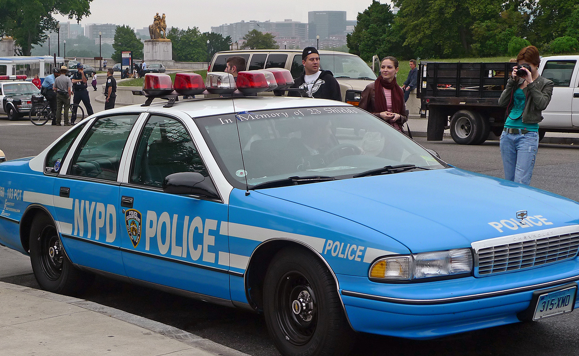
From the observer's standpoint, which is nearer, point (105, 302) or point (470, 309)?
point (470, 309)

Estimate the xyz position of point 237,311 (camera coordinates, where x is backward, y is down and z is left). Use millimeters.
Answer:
(-5394, 944, 365)

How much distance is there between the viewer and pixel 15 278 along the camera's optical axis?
6.70 m

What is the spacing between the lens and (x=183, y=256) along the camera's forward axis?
4673 mm

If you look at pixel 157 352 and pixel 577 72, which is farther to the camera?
pixel 577 72

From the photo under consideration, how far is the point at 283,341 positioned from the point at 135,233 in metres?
1.40

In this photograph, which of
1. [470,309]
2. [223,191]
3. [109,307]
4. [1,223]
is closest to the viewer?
[470,309]

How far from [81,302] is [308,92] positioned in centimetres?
350

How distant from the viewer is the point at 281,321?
418 cm

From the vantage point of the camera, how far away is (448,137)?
1975 centimetres

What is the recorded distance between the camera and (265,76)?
5.74m

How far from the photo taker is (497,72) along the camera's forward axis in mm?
16237

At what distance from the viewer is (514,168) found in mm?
7519

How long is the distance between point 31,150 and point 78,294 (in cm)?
1138

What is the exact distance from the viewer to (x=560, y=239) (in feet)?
13.2

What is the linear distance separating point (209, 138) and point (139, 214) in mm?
702

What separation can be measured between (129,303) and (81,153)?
1.19 metres

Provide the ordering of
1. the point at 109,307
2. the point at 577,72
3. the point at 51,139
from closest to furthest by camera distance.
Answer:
the point at 109,307 → the point at 577,72 → the point at 51,139

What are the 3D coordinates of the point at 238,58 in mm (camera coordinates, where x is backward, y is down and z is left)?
(-17270, -2729, 1164)

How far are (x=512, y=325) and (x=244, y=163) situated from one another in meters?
2.00

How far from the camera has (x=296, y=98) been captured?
549cm

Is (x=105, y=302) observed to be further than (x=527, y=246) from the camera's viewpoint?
Yes

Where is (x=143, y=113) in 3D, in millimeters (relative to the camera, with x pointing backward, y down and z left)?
(-5335, -450, 1021)
